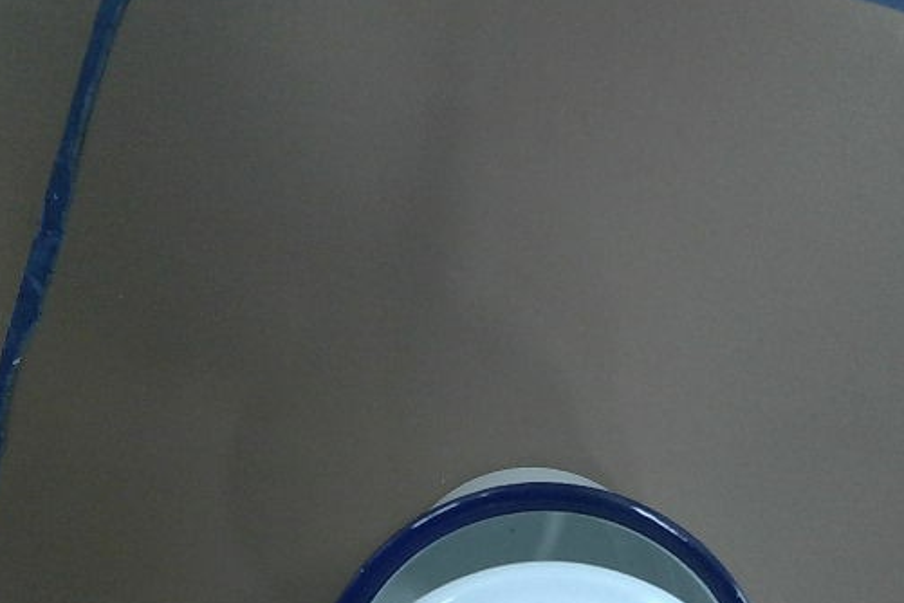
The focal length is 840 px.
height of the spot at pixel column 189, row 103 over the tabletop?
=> 0 millimeters
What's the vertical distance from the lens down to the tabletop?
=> 290 millimeters
